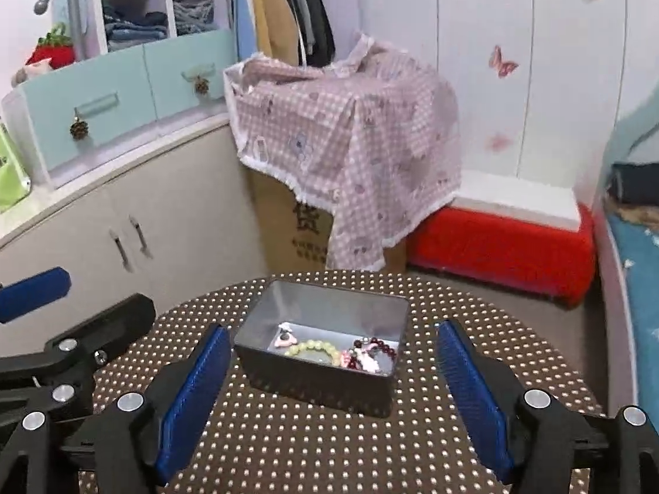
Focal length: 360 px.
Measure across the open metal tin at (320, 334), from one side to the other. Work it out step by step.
Actual span: about 11.5 cm
Edge pixels: (306, 402), (331, 287)
Span in pixels = sqrt((331 - 306)^2 + (402 - 287)^2) = 118 px
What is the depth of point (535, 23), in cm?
106.7
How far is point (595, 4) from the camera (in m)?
0.881
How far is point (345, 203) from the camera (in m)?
0.923
